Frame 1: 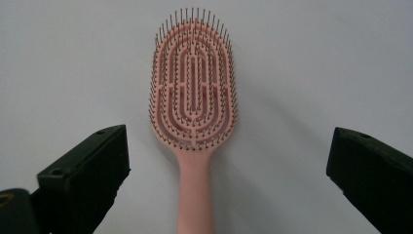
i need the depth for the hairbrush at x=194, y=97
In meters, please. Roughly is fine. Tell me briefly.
Estimated at 0.18 m.
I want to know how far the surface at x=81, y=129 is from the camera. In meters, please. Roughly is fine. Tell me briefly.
Maybe 0.18 m.
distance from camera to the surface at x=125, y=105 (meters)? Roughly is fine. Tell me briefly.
About 0.18 m from the camera.
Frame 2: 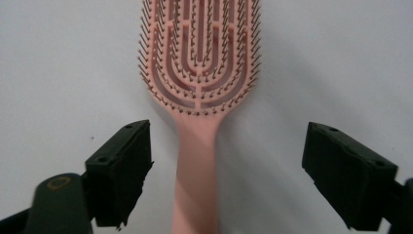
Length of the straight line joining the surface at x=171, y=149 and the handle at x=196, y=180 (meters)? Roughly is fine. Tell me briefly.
Straight line: 0.03 m.
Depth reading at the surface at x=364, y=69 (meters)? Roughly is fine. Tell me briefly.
0.14 m.
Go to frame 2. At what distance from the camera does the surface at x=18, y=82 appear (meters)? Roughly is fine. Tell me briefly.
Around 0.14 m.
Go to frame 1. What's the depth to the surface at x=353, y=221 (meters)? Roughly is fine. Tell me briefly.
About 0.17 m.
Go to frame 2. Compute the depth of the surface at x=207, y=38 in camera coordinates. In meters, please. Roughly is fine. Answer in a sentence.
That's 0.13 m.
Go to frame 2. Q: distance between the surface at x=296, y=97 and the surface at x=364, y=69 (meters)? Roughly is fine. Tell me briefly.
Just about 0.05 m.
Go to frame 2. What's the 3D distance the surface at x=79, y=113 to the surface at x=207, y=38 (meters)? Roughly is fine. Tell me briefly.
Best guess: 0.10 m.
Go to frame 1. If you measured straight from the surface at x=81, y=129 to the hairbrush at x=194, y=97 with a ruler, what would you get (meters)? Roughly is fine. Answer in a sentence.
That's roughly 0.10 m.
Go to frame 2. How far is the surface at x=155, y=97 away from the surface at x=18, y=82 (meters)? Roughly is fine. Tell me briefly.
Somewhere around 0.10 m.
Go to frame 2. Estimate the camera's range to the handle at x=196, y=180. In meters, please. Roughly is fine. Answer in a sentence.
I'd estimate 0.12 m.
